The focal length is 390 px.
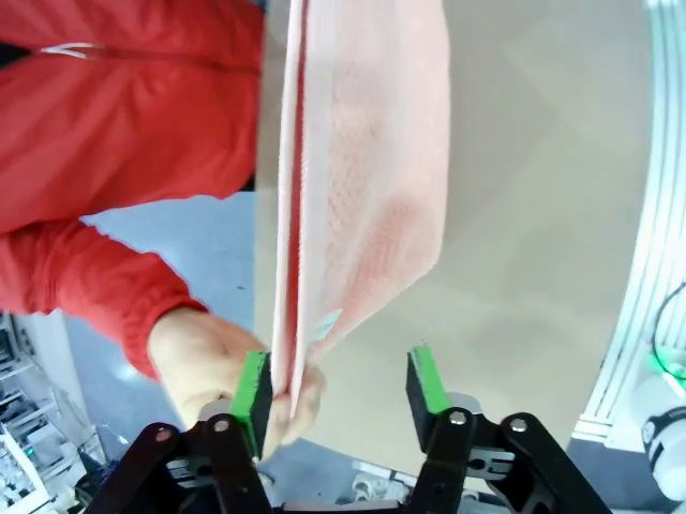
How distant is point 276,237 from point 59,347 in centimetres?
343.1

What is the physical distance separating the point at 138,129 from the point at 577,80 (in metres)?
0.584

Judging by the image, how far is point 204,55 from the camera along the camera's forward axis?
0.475 m

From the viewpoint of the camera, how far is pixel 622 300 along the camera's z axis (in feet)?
1.496

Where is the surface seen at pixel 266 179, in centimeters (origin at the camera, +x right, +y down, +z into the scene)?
(-12.7, -14.1, 63.5)

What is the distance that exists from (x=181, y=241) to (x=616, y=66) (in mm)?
1998

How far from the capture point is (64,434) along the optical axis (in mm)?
3409

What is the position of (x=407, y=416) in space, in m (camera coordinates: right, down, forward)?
(0.115, 0.266, 0.635)

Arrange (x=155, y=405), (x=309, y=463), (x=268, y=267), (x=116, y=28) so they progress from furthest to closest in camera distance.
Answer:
(x=155, y=405) > (x=309, y=463) > (x=268, y=267) > (x=116, y=28)

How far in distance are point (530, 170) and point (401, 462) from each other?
0.555 metres

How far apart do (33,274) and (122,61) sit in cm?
28.6

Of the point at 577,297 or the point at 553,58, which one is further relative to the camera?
the point at 577,297

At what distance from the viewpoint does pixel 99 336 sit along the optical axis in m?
2.523

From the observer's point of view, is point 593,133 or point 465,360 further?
point 465,360

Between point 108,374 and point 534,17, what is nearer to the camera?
point 534,17

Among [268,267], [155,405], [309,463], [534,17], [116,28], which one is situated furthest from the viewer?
[155,405]

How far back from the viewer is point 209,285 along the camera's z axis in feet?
6.355

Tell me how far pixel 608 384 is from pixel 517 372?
0.273 m

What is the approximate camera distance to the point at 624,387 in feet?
1.961

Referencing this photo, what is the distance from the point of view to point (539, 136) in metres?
0.459

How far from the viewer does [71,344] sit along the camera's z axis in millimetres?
2788

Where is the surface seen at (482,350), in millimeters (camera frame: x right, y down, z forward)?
(216, 134, 559)

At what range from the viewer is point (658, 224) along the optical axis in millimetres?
518
